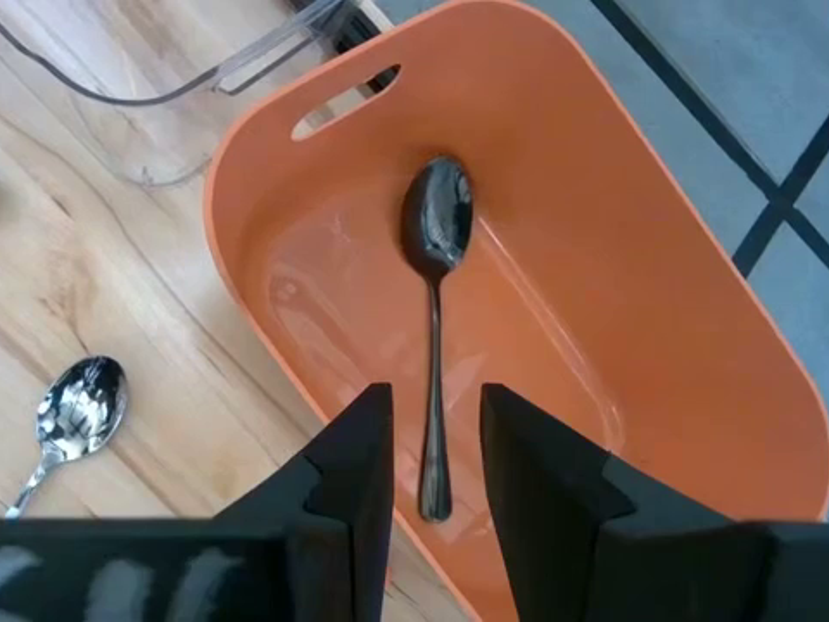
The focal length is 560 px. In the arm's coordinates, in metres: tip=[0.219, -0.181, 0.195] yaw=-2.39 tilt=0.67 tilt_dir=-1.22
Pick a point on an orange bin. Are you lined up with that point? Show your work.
Orange bin: at (638, 311)
Spot straight below the gripper: (296, 438)
Error right in the picture ≈ 0.173 m
Error up in the picture ≈ 0.066 m
Picture right, in the arm's axes = (cos(yaw), sin(yaw)) = (cos(-2.39), sin(-2.39)) = (-0.731, -0.683)
Picture up, in the arm's axes = (-sin(yaw), cos(yaw)) = (0.683, -0.731)
Move = error right · picture right + error up · picture up = 0.173 · (-0.731, -0.683) + 0.066 · (0.683, -0.731) = (-0.081, -0.166) m
Target = tip + move = (0.219, -0.181) + (-0.081, -0.166) = (0.138, -0.347) m
Length of the move = √((-0.081)² + (-0.166)²) = 0.185 m
Lined up (within 0.02 m)? 0.185 ≥ 0.02, so no
